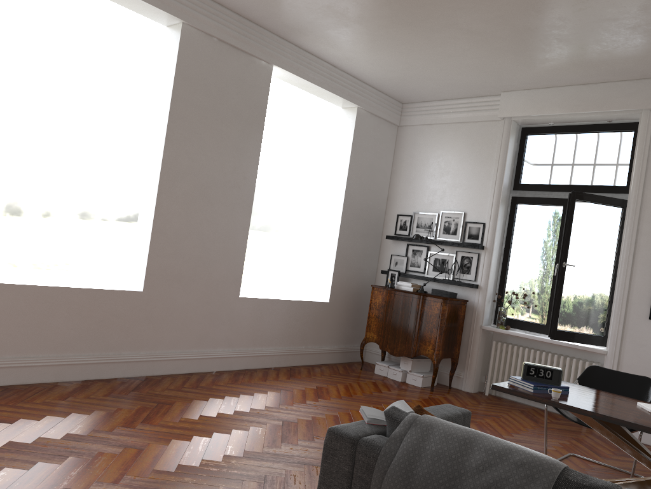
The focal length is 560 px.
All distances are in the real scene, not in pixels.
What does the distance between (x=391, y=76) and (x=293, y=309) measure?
11.0 ft

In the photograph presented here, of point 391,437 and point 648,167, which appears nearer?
point 391,437

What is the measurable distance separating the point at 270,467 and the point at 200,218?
3.11 m

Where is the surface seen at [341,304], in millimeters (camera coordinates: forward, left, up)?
(8139, -234, -690)

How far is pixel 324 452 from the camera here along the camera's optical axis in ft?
9.37

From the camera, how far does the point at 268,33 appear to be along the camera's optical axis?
6.53m

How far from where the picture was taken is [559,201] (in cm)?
721

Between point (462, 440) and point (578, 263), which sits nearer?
point (462, 440)

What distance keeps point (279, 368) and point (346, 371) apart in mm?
1009

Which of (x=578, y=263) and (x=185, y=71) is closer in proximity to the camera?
(x=185, y=71)

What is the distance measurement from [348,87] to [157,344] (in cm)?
420

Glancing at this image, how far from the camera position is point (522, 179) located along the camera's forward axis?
759 cm

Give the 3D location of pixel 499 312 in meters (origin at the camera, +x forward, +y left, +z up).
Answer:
(7.38, -2.28, -0.73)

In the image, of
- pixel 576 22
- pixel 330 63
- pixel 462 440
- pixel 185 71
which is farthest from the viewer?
pixel 330 63

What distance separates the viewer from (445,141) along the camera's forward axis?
8108 millimetres

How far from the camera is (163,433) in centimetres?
426

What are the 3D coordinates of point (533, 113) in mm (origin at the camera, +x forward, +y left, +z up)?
(7135, -2635, 1818)

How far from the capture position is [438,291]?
7.53 m

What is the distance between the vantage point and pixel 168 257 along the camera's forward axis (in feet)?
19.5

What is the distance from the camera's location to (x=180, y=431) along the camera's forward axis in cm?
436

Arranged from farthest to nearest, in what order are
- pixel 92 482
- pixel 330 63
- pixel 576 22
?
pixel 330 63
pixel 576 22
pixel 92 482

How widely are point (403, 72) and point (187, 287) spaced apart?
386 cm

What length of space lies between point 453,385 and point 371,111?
400cm
